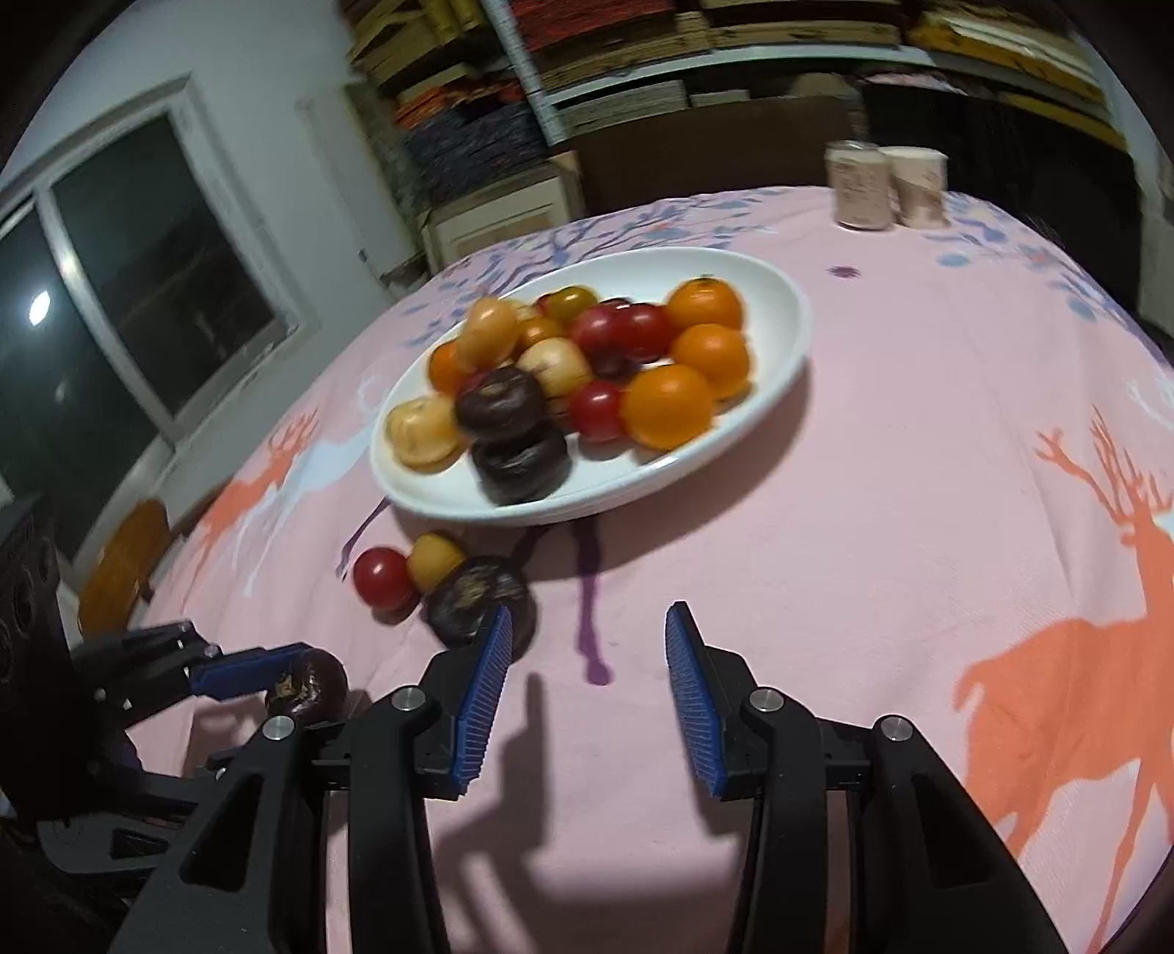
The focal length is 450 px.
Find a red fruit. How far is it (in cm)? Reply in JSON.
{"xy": [646, 332], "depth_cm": 20.0}
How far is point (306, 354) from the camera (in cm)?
118.1
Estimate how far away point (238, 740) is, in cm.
15.7
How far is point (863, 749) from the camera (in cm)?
6.5
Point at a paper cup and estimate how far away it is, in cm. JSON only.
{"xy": [915, 194], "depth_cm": 27.6}
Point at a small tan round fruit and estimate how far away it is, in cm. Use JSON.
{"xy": [434, 558], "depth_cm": 17.6}
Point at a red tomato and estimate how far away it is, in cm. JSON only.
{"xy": [381, 568], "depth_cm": 17.7}
